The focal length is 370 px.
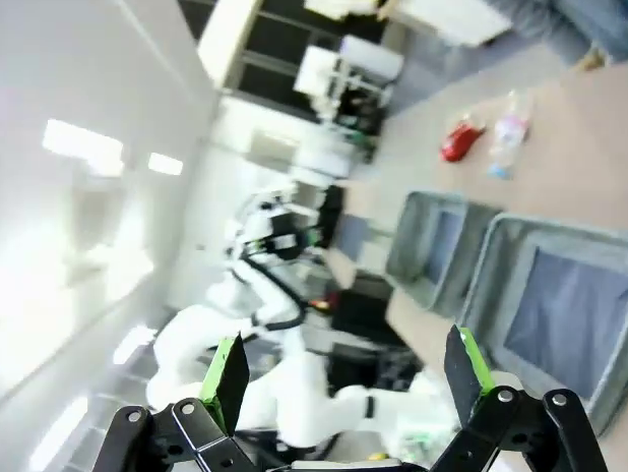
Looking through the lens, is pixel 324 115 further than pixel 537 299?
Yes

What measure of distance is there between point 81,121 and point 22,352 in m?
1.66

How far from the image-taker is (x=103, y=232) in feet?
9.65

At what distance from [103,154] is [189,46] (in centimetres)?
183.1

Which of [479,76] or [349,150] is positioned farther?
[349,150]

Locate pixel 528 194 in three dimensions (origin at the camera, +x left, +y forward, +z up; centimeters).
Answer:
(-36.1, 55.4, 7.1)

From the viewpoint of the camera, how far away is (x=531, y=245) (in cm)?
49.8

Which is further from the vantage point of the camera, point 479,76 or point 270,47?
point 270,47

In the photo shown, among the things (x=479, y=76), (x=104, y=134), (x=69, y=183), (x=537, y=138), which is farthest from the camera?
(x=479, y=76)

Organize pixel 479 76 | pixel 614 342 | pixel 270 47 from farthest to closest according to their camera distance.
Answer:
pixel 270 47, pixel 479 76, pixel 614 342

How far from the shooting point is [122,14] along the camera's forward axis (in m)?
2.16

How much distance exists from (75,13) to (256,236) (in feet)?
6.96

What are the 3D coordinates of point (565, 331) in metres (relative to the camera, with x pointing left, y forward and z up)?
(-0.324, 0.393, -0.121)

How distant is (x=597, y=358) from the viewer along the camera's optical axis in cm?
32.6

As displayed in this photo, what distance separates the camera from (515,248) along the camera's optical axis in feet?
1.70

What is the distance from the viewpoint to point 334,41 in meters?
5.94

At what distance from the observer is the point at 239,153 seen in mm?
6336

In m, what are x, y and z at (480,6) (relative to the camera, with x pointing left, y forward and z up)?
(-1.162, 2.087, 1.613)

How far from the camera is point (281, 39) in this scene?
236.81 inches

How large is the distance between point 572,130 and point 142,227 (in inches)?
162.45

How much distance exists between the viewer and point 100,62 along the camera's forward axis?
2141mm

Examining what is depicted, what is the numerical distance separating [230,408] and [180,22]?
404.4cm

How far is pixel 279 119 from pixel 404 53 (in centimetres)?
244.4
